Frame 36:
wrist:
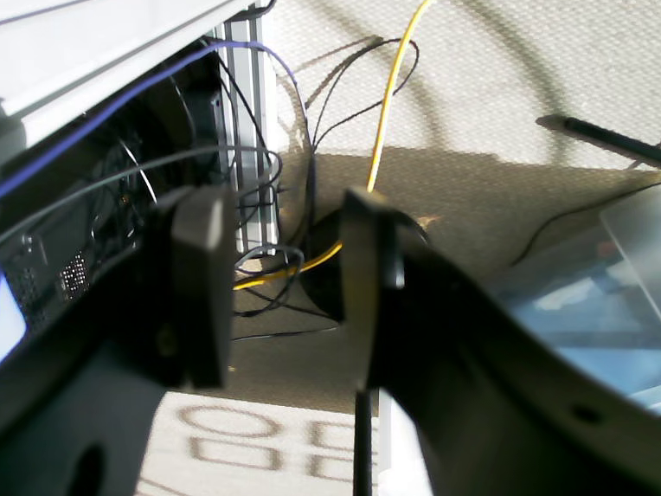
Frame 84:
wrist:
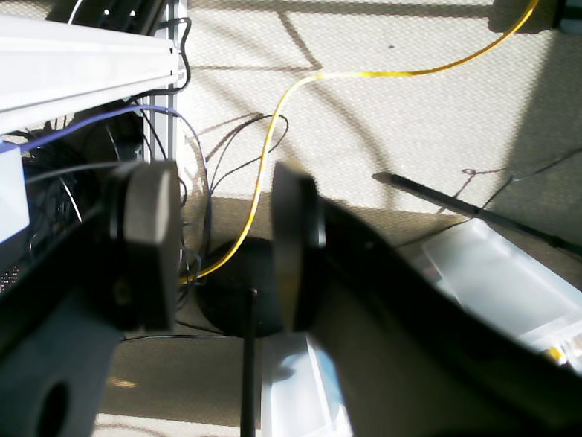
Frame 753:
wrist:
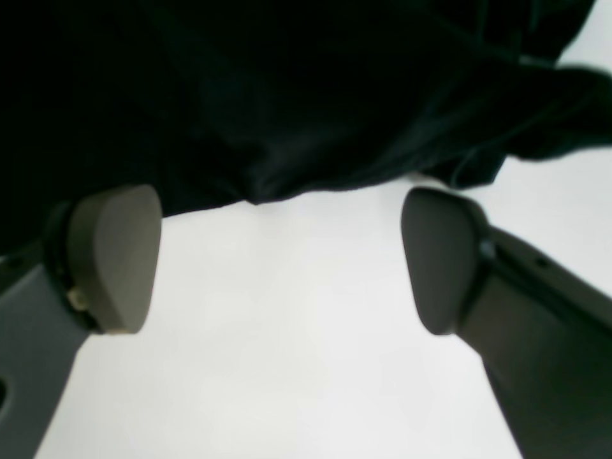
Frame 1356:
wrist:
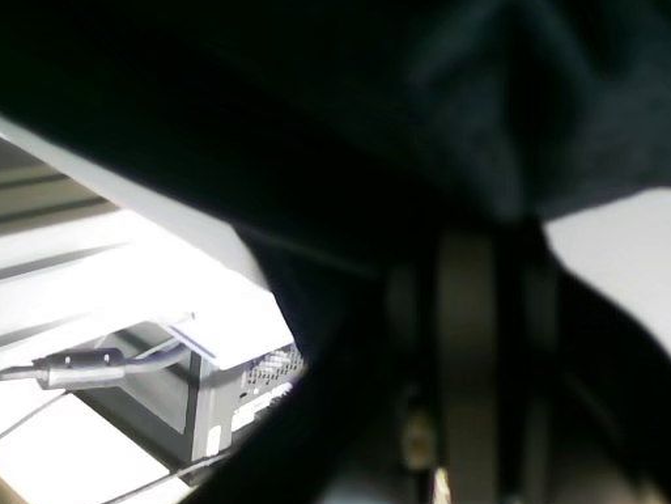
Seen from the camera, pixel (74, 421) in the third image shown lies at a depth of 18.4 cm.
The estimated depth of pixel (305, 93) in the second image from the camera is 66.5 cm.
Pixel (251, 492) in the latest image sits 6.8 cm from the camera.
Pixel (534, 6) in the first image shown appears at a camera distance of 54.2 cm.
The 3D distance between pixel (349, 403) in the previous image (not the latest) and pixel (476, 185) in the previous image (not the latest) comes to 14.9 cm.
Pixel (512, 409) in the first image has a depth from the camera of 6.1 cm.
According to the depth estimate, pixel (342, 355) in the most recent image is 9.0 cm from the camera.
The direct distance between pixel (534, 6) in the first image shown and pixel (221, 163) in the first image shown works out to 41.4 cm.
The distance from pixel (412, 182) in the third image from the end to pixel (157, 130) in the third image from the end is 44.0 cm.
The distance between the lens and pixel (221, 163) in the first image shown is 64.4 cm.
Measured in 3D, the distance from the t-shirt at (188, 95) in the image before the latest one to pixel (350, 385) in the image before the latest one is 19.2 cm.
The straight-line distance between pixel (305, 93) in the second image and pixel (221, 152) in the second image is 17.0 cm.
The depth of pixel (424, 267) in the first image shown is 8.9 cm.
